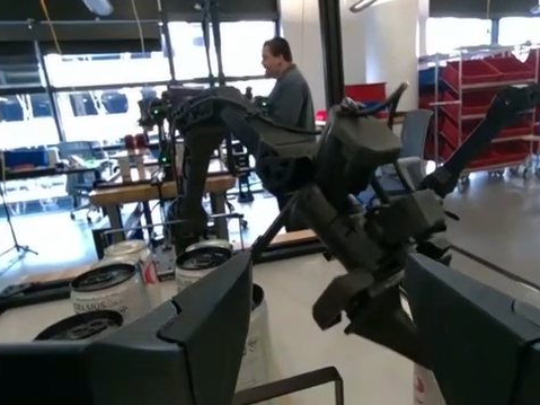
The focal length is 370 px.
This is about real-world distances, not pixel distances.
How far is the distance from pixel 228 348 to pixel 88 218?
4.129 meters

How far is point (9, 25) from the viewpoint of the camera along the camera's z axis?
3.426m

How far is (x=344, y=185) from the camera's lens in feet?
1.152

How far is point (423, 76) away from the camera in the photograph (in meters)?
4.028

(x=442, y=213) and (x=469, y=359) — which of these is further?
(x=442, y=213)

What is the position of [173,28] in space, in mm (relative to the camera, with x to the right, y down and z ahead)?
(-923, -1667, 3577)

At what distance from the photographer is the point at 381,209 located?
34.0 cm

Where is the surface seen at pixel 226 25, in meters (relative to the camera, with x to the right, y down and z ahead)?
(-0.433, -1.773, 3.699)

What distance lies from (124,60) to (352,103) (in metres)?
3.794

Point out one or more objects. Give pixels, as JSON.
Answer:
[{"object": "person", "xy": [289, 91]}]

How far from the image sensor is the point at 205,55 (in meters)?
3.658

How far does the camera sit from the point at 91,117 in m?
3.676

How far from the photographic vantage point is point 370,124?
348 mm

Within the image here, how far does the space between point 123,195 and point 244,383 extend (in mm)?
1849

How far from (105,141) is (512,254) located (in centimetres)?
365.1

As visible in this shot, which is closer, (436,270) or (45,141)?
(436,270)

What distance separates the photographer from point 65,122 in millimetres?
3656

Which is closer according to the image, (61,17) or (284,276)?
(284,276)
